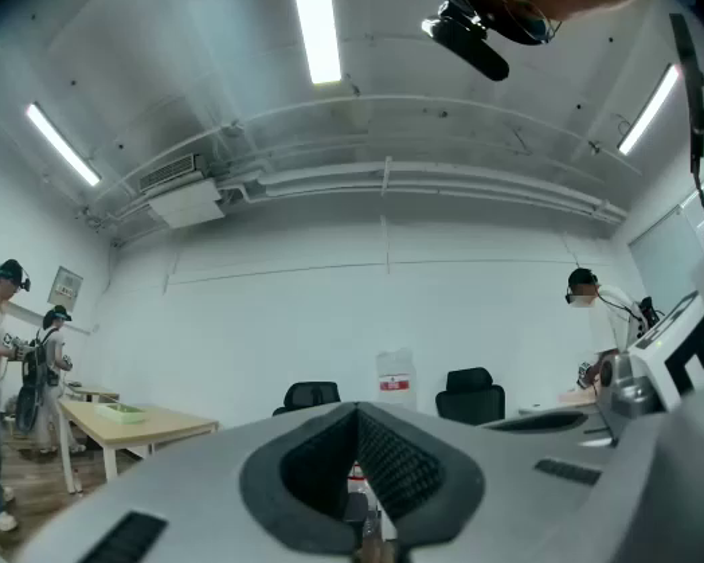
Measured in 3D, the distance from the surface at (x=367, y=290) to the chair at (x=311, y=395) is 94.7 centimeters.
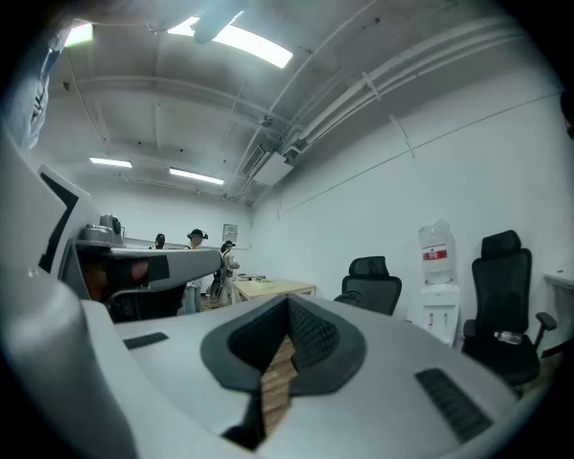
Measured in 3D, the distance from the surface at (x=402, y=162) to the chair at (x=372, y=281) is 120.0 centimeters.
